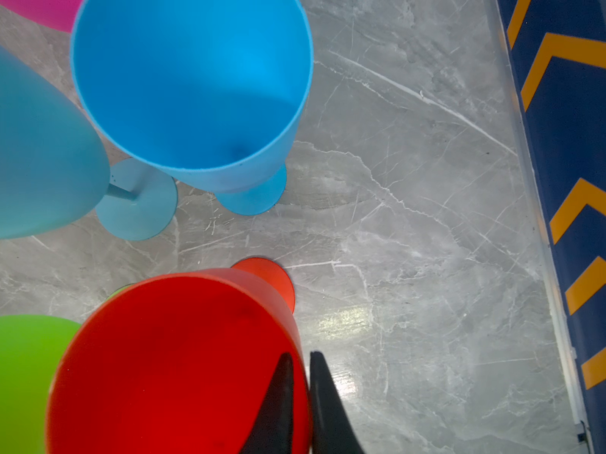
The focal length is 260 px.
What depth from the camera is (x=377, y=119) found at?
0.270 m

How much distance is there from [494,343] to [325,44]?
13.48 inches

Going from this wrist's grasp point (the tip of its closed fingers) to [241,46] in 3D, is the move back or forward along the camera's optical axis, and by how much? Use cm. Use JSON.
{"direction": "forward", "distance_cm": 3.5}

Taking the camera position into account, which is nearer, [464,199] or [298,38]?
[298,38]

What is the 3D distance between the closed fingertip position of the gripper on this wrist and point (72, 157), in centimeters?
13.3

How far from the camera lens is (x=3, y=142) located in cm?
8.6

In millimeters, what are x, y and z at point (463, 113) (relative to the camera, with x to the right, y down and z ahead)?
(176, -117, 279)

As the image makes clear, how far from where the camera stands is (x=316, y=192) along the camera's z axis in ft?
0.850

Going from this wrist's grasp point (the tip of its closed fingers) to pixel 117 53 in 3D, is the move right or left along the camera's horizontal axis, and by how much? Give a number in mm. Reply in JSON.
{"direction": "left", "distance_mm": 72}

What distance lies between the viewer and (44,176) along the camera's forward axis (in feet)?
0.342

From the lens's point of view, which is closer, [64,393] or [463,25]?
[64,393]

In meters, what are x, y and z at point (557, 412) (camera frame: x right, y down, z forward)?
(0.259, 0.177, 0.267)

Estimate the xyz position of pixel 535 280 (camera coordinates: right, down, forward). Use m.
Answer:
(0.246, 0.053, 0.274)

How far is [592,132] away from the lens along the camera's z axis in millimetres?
272

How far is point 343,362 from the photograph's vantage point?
0.823ft

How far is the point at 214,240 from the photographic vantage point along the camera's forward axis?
247mm

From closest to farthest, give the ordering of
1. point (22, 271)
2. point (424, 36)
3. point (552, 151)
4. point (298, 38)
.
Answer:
1. point (298, 38)
2. point (22, 271)
3. point (424, 36)
4. point (552, 151)

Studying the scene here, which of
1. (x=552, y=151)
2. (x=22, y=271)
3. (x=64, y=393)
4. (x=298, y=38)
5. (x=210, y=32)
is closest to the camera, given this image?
(x=64, y=393)

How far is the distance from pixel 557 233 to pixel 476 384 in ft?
0.683

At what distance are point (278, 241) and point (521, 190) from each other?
0.269m

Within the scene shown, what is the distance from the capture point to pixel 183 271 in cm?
24.3

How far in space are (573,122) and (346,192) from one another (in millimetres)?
272

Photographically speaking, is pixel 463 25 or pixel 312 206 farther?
pixel 463 25

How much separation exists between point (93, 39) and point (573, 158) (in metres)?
0.434

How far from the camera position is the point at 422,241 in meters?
0.266

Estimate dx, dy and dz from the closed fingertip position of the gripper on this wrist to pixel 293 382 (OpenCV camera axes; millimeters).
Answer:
(-1, -1, -13)

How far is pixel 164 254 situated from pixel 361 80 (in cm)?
26.1
